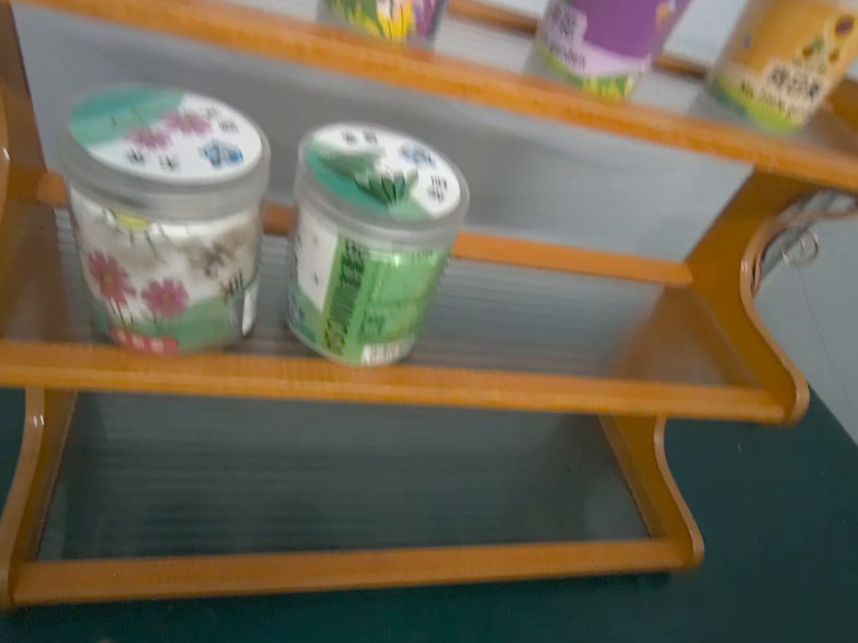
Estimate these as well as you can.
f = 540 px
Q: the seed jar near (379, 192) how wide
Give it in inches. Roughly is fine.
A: 3 in.
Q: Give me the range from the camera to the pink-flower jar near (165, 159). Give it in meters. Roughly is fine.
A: 0.21 m.
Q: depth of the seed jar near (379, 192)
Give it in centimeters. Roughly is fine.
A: 24 cm.
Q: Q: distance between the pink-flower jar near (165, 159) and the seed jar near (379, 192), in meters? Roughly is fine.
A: 0.09 m.
